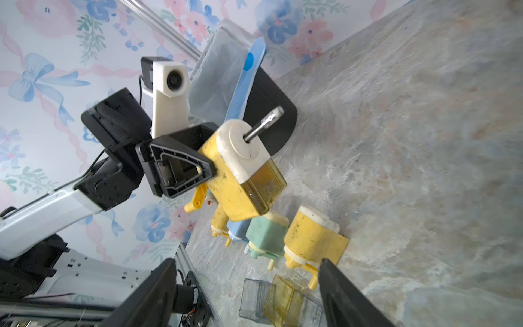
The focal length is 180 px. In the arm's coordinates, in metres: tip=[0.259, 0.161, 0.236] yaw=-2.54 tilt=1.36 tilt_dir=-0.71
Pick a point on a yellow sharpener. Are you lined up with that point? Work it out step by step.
Yellow sharpener: at (240, 194)
Where the gripper would land if lowered straight down: (408, 316)
Error right in the image: about -0.033 m
Error up in the image: about 0.068 m
Image right, in the arm's axes = (cos(yaw), sin(yaw)) = (cos(-2.54), sin(-2.54)) = (-0.824, -0.566)
Image up, in the arm's axes = (-sin(yaw), cos(yaw)) = (0.566, -0.824)
Move = error right * image right + error up * image up = -0.033 * (-0.824, -0.566) + 0.068 * (0.566, -0.824) = (0.066, -0.037) m
Goal = tip + move = (0.259, 0.161) + (0.066, -0.037) = (0.325, 0.124) m
Distance to move = sqrt(0.066^2 + (-0.037)^2) = 0.076 m
Lined up (within 0.02 m)? 0.076 >= 0.02, so no
